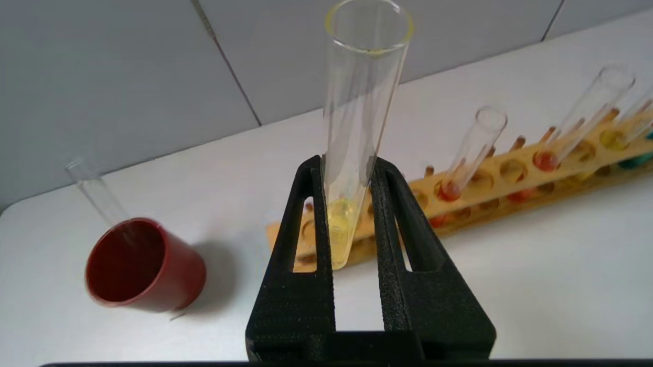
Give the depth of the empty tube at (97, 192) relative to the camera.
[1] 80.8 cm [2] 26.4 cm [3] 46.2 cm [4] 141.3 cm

3

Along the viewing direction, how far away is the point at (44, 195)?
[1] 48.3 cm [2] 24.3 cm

1

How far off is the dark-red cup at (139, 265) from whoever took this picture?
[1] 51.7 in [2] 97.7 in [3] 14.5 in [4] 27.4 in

3

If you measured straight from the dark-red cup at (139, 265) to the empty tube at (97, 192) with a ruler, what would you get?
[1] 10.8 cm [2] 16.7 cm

2

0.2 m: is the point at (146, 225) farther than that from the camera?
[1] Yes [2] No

1

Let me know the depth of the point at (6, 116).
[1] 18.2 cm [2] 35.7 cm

2

